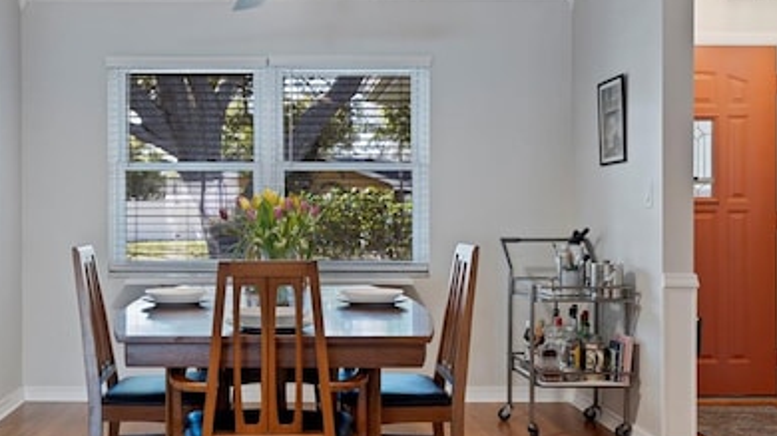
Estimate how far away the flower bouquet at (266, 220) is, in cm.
281.8
